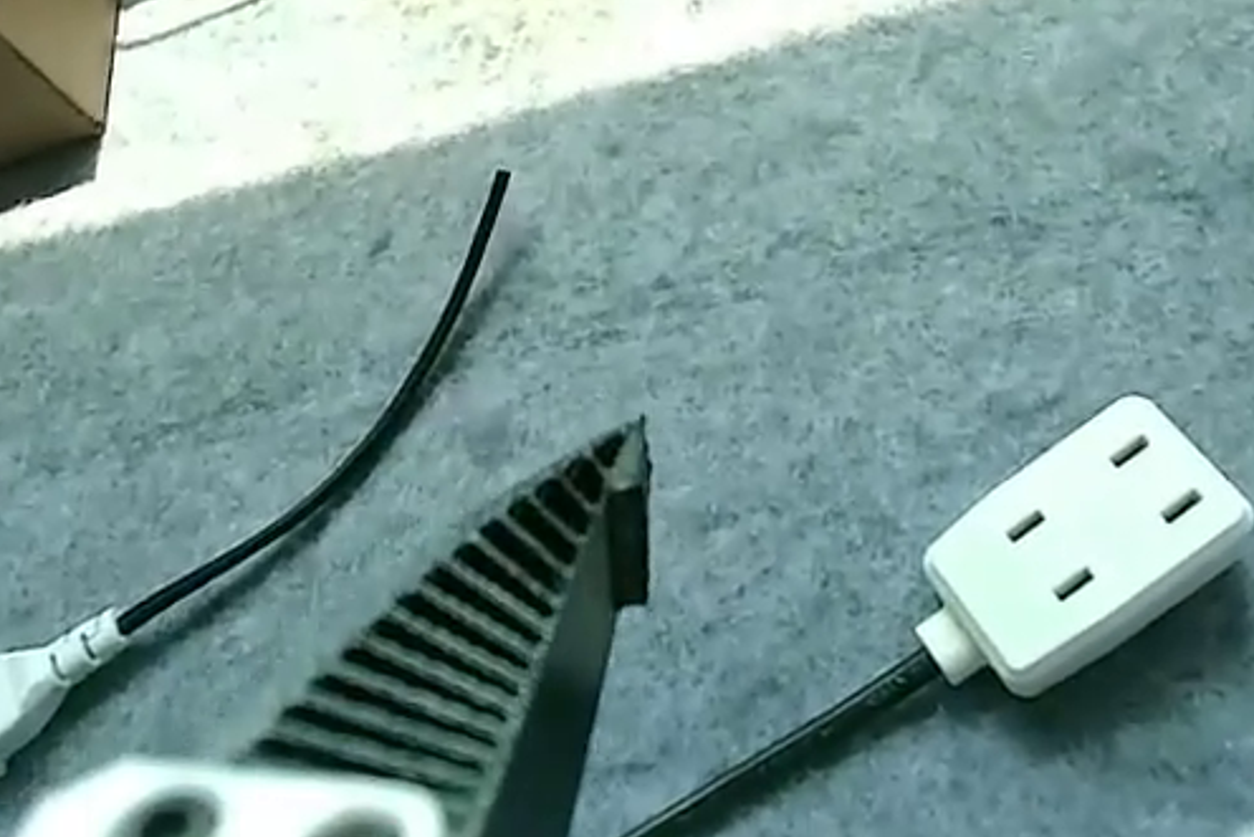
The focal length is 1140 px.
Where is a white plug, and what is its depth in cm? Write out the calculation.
Position in the image: (1118, 519)
Opposite edges: (931, 656), (1206, 459)
Size in the image = √((1206 - 931)² + (656 - 459)²) = 338 px
Real size ≈ 5.8 cm
Distance = focal length · real size / size in the image = 1140 · 5.8 / 338 = 19.6 cm
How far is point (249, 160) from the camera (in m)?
0.313
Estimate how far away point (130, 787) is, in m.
0.074
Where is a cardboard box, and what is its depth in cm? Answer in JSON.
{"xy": [6, 89], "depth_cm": 31.4}
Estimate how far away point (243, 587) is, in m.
0.249
